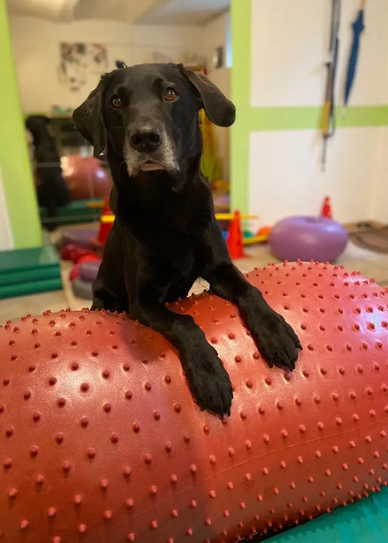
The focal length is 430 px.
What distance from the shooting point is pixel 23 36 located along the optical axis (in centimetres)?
308

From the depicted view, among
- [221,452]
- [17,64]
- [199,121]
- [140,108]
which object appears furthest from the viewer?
[17,64]

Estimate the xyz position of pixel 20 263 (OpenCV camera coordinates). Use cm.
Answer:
(-114, -5, 281)

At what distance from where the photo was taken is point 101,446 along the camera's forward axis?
2.50 ft

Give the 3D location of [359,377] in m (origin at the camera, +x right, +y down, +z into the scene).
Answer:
(0.37, 0.23, 0.95)

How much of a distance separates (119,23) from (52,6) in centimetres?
49

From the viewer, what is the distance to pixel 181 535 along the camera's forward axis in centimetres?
80

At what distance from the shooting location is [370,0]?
11.8ft

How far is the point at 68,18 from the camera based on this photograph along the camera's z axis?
10.3ft

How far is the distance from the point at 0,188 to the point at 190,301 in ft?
8.19

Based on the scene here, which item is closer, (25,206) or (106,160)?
(106,160)

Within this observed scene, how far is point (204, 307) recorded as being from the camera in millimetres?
1066

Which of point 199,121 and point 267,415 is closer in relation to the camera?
point 267,415

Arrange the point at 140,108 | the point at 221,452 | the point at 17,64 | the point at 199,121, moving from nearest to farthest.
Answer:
1. the point at 221,452
2. the point at 140,108
3. the point at 199,121
4. the point at 17,64

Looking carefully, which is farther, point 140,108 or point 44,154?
point 44,154

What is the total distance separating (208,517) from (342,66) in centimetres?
389

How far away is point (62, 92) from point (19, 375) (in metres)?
3.00

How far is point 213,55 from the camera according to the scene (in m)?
3.30

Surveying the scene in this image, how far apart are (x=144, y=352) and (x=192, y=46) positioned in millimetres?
3150

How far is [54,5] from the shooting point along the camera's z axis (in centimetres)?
307

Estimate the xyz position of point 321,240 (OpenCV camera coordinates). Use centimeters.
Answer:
(90, -22, 300)

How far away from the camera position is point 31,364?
2.76 feet

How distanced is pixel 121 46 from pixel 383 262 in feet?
8.51
